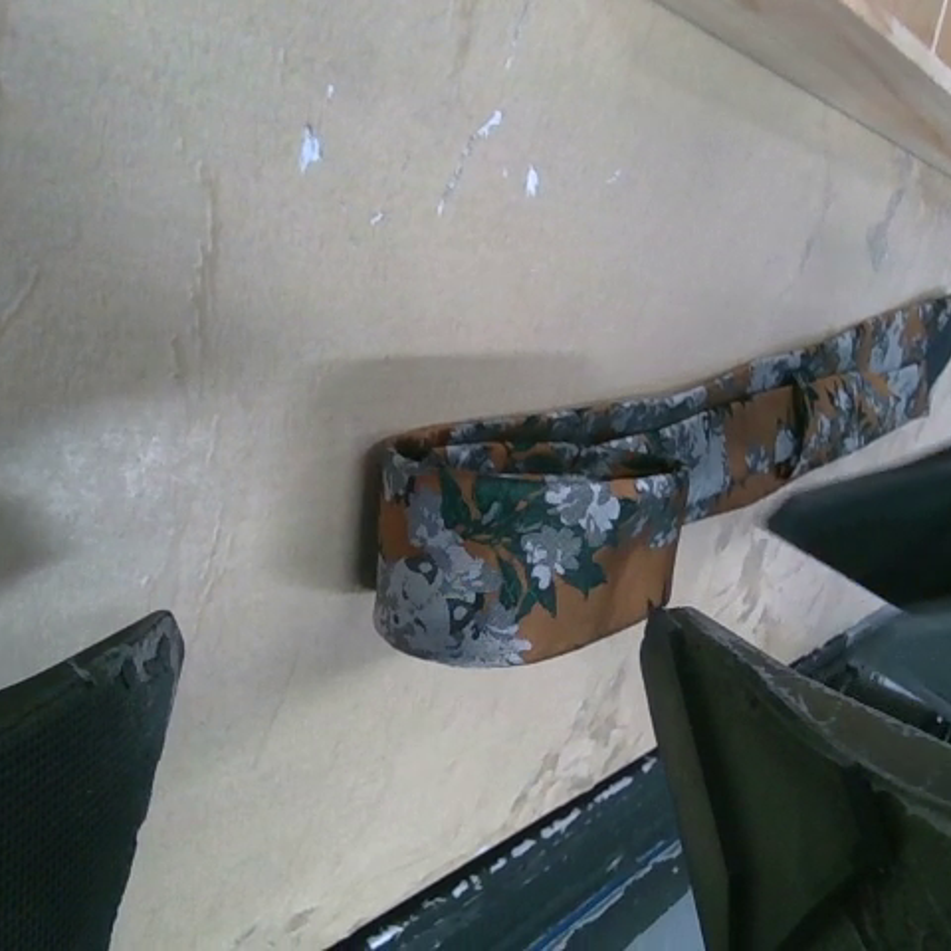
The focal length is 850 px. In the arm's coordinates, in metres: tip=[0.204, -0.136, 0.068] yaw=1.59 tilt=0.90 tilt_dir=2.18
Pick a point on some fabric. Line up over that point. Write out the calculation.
Fabric: pixel (537, 506)
Where the gripper would land: (236, 526)
Error right in the image ≈ 0.047 m
Error up in the image ≈ 0.005 m
Image right, in the arm's axes = (cos(yaw), sin(yaw)) = (cos(1.59), sin(1.59)) = (-0.019, 1.000)
Image up, in the arm's axes = (-sin(yaw), cos(yaw)) = (-1.000, -0.019)
Move = error right * image right + error up * image up = 0.047 * (-0.019, 1.000) + 0.005 * (-1.000, -0.019) = (-0.006, 0.047) m
New position = tip + move = (0.204, -0.136) + (-0.006, 0.047) = (0.198, -0.089) m
Distance to move = sqrt((-0.006)^2 + 0.047^2) = 0.047 m
Lined up before moving (within 0.02 m)? 0.047 >= 0.02, so no
